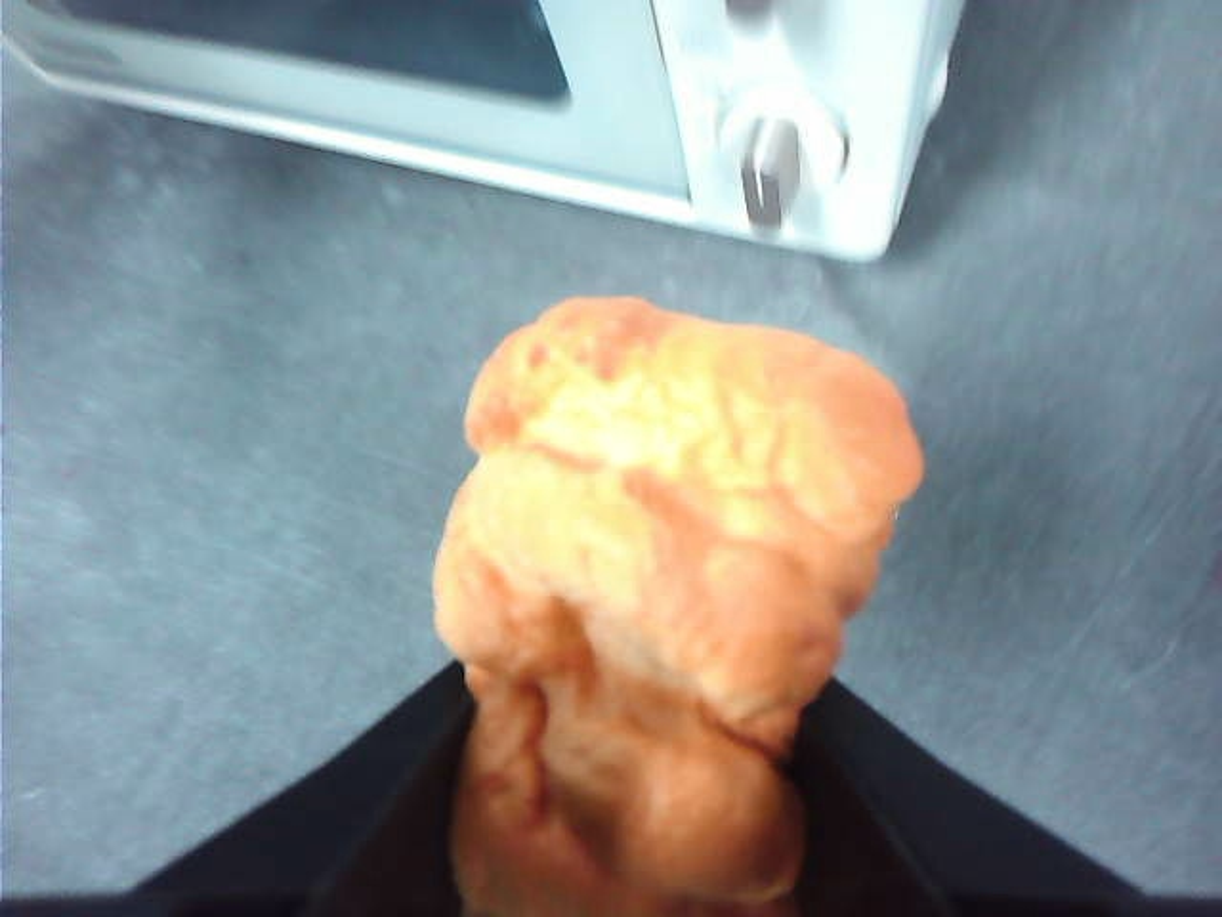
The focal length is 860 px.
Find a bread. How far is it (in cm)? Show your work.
Pixel: (669, 530)
Endpoints: (436, 582), (833, 662)
Size in pixels = sqrt((833 - 436)^2 + (662 - 582)^2) = 405 px
Actual size ≈ 4.1 cm
Distance from the camera = focal length * actual size / size in pixels = 860 * 4.1 / 405 = 8.7 cm
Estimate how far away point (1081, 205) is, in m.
0.306
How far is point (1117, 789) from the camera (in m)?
0.248
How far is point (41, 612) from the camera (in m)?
0.331
